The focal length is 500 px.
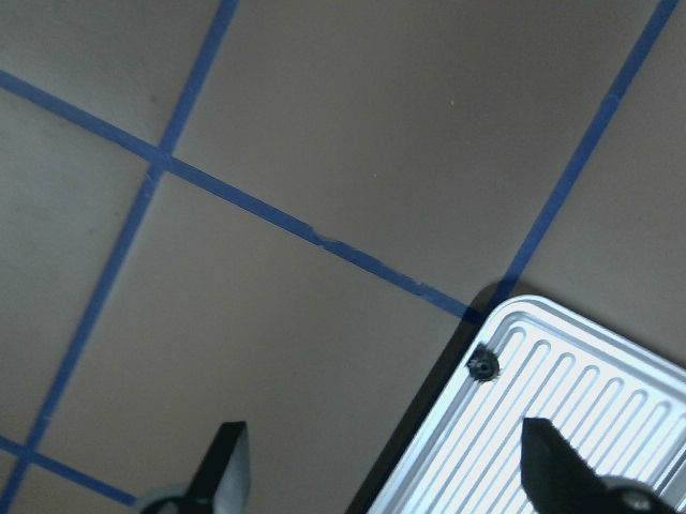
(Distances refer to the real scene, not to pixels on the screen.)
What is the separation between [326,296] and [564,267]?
0.160m

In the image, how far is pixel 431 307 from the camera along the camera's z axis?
1.110 ft

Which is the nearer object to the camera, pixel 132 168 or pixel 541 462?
pixel 541 462

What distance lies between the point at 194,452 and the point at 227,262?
0.474ft

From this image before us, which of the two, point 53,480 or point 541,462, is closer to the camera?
point 541,462

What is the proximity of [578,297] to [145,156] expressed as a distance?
0.300m

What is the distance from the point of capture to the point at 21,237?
13.08 inches

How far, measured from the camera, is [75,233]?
33.1 cm

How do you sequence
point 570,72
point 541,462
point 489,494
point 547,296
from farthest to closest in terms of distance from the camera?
point 489,494, point 547,296, point 570,72, point 541,462

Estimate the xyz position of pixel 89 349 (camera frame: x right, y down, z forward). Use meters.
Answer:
(-0.178, 0.065, 0.348)

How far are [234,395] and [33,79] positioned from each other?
24.4cm

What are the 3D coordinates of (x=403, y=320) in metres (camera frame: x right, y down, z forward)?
(0.040, 0.043, 0.340)

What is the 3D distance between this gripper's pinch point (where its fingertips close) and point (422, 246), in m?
0.186

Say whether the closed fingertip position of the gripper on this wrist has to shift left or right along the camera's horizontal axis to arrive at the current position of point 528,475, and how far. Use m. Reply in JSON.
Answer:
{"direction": "right", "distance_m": 0.040}

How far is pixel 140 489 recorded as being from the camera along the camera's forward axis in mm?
369

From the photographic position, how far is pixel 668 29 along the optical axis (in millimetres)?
302

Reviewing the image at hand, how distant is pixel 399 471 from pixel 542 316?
0.148m

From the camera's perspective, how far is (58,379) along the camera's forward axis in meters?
0.352

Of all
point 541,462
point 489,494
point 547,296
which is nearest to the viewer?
point 541,462

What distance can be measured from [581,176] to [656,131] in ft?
0.175

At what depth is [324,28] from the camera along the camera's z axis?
304 millimetres

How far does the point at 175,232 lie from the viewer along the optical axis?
0.330 m

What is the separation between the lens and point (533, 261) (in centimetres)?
33.1

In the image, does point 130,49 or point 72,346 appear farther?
point 72,346

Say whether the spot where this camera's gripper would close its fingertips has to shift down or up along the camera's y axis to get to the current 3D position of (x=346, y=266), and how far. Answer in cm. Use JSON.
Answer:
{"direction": "up", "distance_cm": 5.2}

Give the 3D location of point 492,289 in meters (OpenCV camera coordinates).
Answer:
(0.099, 0.022, 0.335)

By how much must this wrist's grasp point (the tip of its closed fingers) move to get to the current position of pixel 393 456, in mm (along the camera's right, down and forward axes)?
(23, 87, 201)
